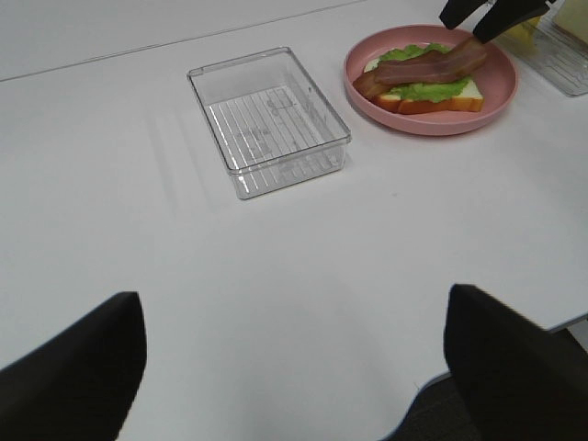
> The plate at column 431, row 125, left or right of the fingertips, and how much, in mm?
right by 161 mm
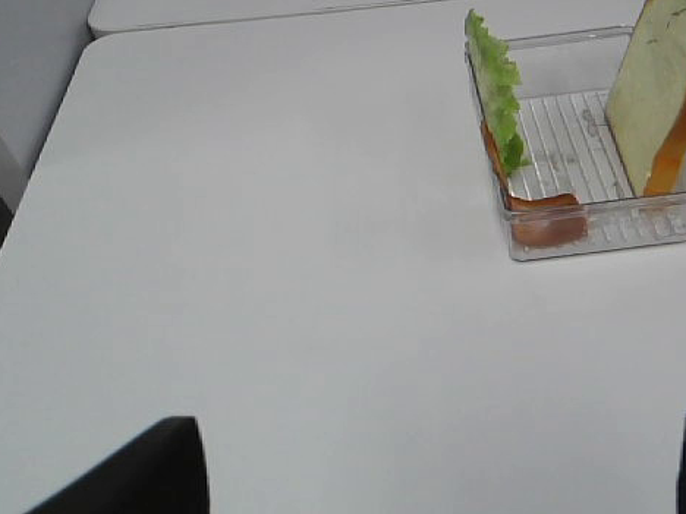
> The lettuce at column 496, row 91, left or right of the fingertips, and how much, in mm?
right by 44 mm
